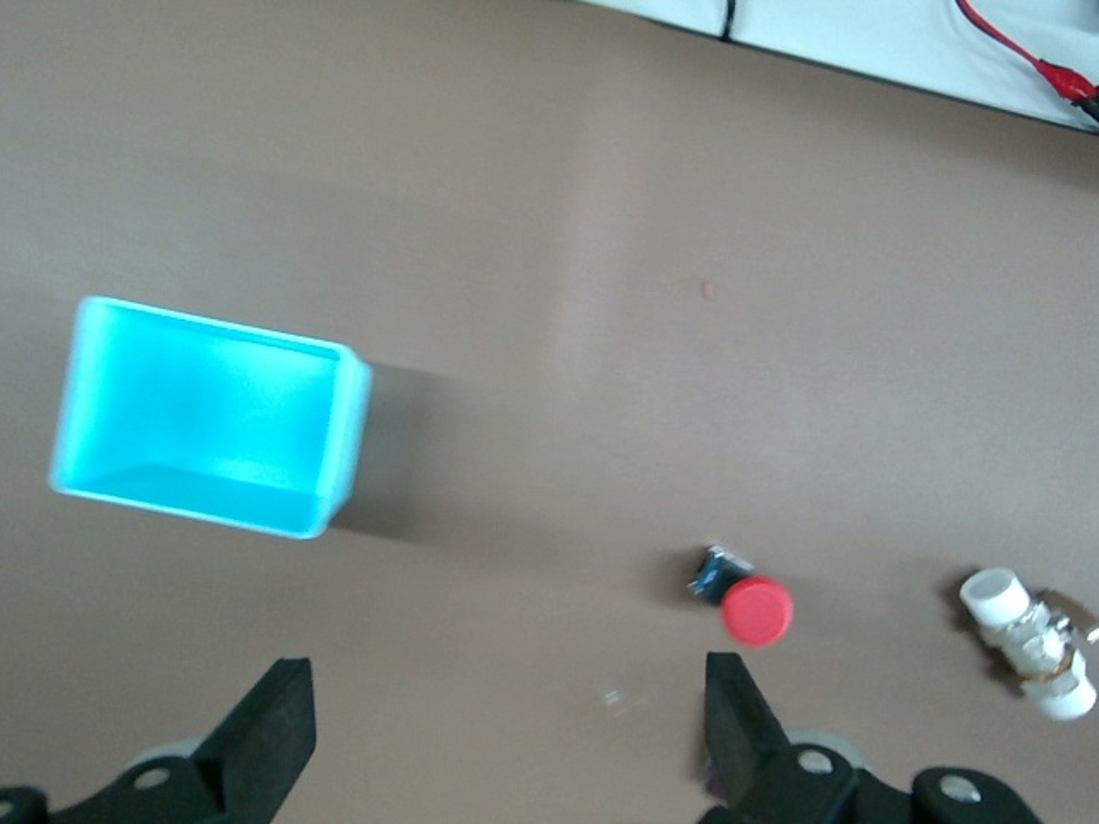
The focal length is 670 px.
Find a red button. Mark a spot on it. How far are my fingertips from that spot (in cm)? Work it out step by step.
Where the fingertips would meet: at (513, 670), depth: about 16.4 cm
Red button: at (758, 605), depth: about 36.0 cm
Ahead = object depth - fingertip depth = 36.0 - 16.4 = 19.6 cm
Right of the fingertips: about 12.0 cm
Down from the fingertips: about 3.8 cm
Straight-line distance = sqrt(ahead^2 + right^2 + down^2) = sqrt(19.6^2 + 12.0^2 + 3.8^2) = 23.3 cm
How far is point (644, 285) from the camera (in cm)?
42.7
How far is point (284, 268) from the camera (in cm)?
42.2
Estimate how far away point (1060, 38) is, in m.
0.417
